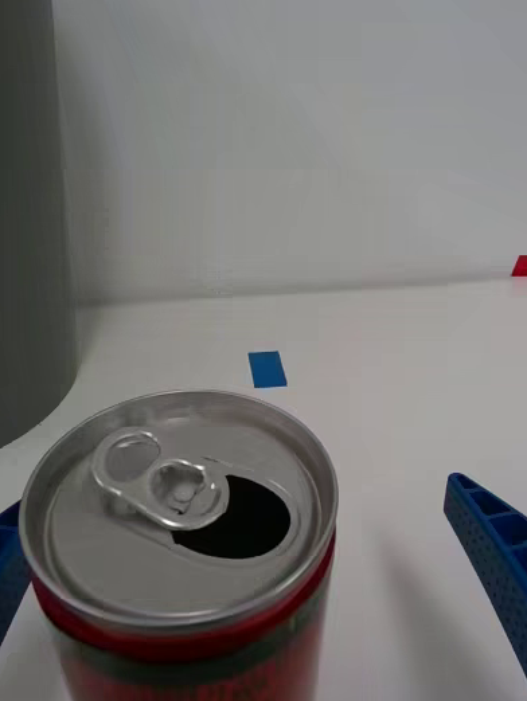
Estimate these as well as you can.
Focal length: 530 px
1. depth from camera for the can at [187, 570]
A. 0.9 in
B. 1.7 in
C. 3.0 in
C
2. Estimate the distance between the camera and the spot at [213, 408].
A. 4.2 in
B. 2.4 in
A
3. distance camera the spot at [245, 564]
A. 4.8 in
B. 1.9 in
C. 3.0 in
C
4. Which is closest to the camera between the spot at [233, 619] and the spot at [164, 316]?
A. the spot at [164, 316]
B. the spot at [233, 619]
B
5. Is the spot at [385, 100] farther from the camera than the spot at [438, 688], or is it the other way around?
A. the spot at [385, 100]
B. the spot at [438, 688]
A
